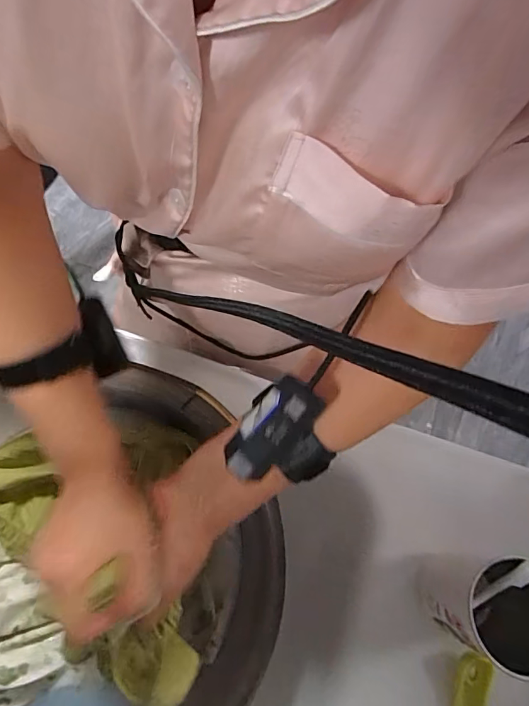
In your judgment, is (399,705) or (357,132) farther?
(399,705)

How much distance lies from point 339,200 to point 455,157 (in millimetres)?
50

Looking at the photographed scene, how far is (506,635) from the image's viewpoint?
396mm

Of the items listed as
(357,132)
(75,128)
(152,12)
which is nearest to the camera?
(152,12)

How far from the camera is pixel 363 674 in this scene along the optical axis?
18.12 inches

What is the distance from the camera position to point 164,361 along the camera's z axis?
536mm

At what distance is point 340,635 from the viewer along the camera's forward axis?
0.466 metres

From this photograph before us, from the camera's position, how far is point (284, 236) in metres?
0.246

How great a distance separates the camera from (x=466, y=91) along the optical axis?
16.6cm

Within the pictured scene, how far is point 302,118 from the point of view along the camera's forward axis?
0.191m

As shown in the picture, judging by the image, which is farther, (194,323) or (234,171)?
(194,323)

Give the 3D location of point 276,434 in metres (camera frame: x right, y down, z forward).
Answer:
(0.007, 0.049, 0.293)

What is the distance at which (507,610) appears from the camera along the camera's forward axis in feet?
1.313

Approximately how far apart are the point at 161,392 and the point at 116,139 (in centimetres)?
25.9

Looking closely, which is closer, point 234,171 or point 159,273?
point 234,171

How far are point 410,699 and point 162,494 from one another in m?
0.304

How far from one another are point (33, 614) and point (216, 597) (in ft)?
0.580

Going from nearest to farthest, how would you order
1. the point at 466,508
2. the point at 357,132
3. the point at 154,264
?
the point at 357,132 < the point at 154,264 < the point at 466,508

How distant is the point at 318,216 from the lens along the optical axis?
22.0 cm

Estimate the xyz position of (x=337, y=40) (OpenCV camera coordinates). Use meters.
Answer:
(0.027, -0.118, 0.165)

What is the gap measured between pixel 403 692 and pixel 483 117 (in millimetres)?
487

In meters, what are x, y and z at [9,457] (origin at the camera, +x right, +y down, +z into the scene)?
(-0.262, 0.104, 0.473)

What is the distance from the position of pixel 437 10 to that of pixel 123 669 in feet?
1.523
